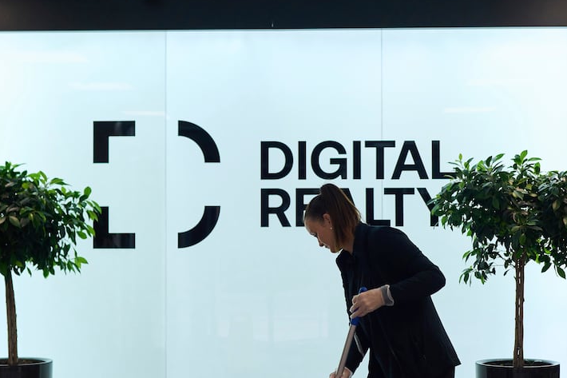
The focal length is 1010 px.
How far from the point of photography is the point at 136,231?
562 centimetres

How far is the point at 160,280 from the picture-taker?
5.60 m

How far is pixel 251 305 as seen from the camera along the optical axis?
18.3 feet

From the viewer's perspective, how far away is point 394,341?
12.6 feet

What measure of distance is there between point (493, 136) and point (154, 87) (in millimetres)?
1893

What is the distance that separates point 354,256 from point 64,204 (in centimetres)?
177

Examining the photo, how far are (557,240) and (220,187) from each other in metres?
1.87

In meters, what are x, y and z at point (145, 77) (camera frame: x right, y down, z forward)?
(-0.77, -0.62, 5.66)

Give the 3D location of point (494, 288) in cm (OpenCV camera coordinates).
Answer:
(116, 55, 553)

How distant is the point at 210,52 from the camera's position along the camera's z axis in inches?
223

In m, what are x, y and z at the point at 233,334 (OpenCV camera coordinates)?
(-0.28, 0.80, 5.58)

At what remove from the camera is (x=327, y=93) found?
18.5 ft

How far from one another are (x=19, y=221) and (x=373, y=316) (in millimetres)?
1834

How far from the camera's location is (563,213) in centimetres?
473

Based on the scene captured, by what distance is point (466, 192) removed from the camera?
4.86 meters

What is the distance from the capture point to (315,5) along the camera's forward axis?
556 cm

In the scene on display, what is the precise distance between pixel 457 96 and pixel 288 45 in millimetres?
979

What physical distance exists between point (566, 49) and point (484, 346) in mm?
1693
